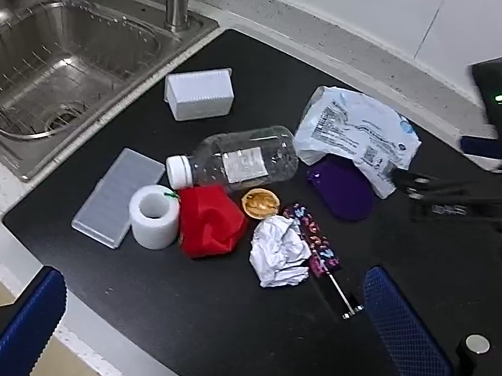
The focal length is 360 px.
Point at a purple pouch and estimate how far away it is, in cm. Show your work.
Position in the image: (346, 192)
Endpoints: (322, 159), (366, 218)
Apparent size = √((366 − 322)² + (218 − 159)²) = 74 px
Real size ≈ 8.2 cm
Distance from the camera = focal length × real size ÷ apparent size = 360 × 8.2 ÷ 74 = 39.9 cm
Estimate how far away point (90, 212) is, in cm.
32.9
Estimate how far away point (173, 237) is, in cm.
31.9
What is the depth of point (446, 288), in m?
0.320
